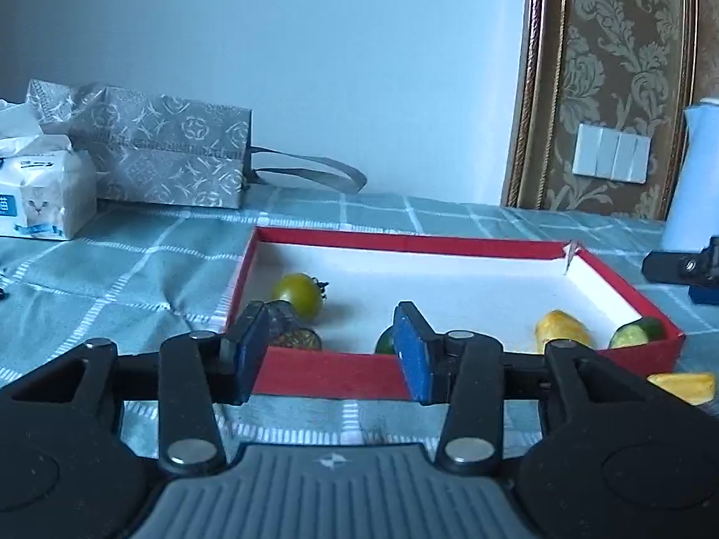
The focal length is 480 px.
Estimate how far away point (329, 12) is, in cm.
76.7
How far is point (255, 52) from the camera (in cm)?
78.4
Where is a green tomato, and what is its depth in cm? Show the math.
Location: (307, 296)
Opposite edges: (277, 282), (322, 305)
Span in the image = √((322 − 277)² + (305 − 282)²) = 51 px
True span ≈ 3.4 cm
Distance from the camera = focal length × true span ÷ span in the image = 480 × 3.4 ÷ 51 = 32.0 cm
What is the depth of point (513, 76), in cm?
73.8
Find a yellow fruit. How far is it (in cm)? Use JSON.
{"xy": [556, 324], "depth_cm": 29.5}
